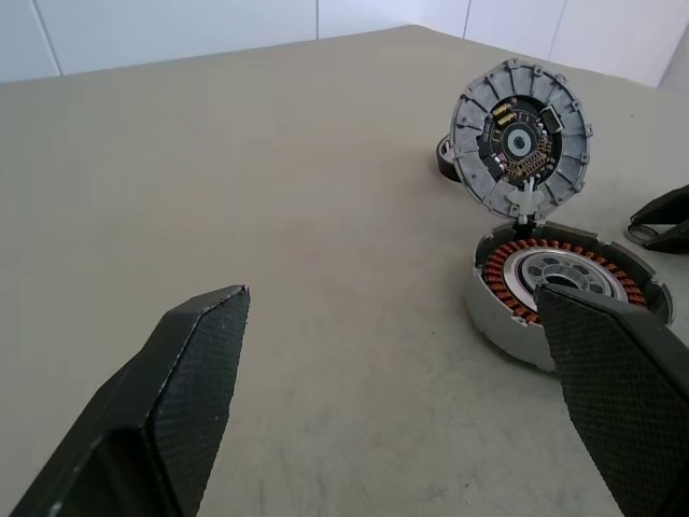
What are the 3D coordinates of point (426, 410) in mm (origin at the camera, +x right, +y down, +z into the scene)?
(34, 64, 178)

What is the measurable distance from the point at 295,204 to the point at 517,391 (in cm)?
18.9

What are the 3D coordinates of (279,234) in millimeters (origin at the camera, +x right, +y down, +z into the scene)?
(-43, -16, 275)

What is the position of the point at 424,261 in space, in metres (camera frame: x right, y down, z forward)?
(0.048, 0.001, 0.258)

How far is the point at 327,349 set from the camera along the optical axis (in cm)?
20.2

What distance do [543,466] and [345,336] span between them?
9.9 cm

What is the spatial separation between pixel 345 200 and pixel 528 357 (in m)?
0.17

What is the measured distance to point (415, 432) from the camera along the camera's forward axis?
0.17 m

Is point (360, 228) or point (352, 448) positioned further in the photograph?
point (360, 228)

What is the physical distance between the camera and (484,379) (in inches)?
7.51

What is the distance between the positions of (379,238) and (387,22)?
2.283 ft

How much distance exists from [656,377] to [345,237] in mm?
218

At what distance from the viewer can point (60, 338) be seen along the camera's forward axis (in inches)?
7.94

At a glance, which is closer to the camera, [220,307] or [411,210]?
[220,307]

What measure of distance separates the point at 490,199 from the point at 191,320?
19.9 centimetres

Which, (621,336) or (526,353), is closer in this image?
(621,336)

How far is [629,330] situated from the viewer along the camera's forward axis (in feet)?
0.23

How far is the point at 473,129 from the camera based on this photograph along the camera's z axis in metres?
0.24

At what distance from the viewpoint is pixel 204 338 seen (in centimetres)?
7.7

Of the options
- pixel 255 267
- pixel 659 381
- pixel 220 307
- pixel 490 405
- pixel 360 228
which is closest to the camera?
pixel 659 381

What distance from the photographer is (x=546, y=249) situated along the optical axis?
23.0cm

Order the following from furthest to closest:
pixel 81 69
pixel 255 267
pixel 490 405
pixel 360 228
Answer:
1. pixel 81 69
2. pixel 360 228
3. pixel 255 267
4. pixel 490 405

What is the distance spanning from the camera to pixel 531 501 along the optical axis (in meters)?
0.15
